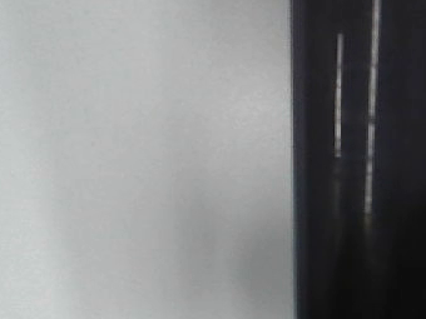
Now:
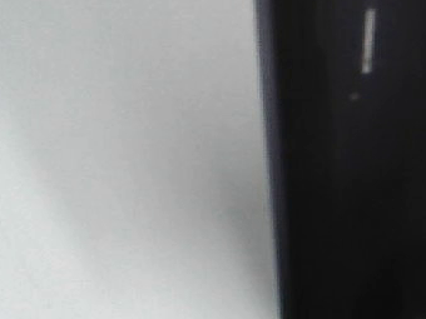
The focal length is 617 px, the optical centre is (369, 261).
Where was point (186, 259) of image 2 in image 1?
[210, 138]
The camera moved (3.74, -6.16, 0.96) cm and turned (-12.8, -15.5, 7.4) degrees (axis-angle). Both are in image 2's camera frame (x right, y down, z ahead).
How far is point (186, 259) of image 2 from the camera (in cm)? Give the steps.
In image 1: (210, 138)
Lens distortion: small
Corrected for the turn = (210, 138) rotated by (12.8, 15.5, -7.4) degrees = (352, 5)
Shift in y = 5 − 259 = -254 px
Pixels from centre = 5 − 261 = -256 px
Depth = (focal length × move down − pixels from centre × move ahead) / shift = (617 × (-6.16) − (-256) × 0.96) / (-254) = (-3800.72 − (-245.76)) / (-254) = -3554.96 / (-254) = 14.0 cm
